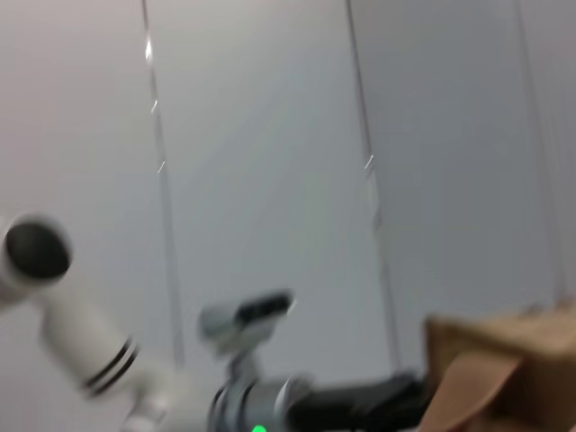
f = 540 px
Operator: Tell me the distance from the viewpoint to pixel [294, 260]. In cm, please.
Robot: 99.2
Operator: Tell me the distance from the viewpoint to pixel [215, 230]. In cm, please.
Robot: 93.7
Operator: Tell me the distance from the viewpoint to pixel [421, 317]. In cm, please.
Robot: 100.2
Operator: Tell me the distance from the viewpoint to pixel [14, 46]. In cm, please.
Robot: 83.7
Operator: Tell me the distance from the viewpoint to pixel [500, 112]. In cm, please.
Robot: 79.8
Operator: Tell me the distance from the viewpoint to pixel [84, 183]. In cm, please.
Robot: 85.8
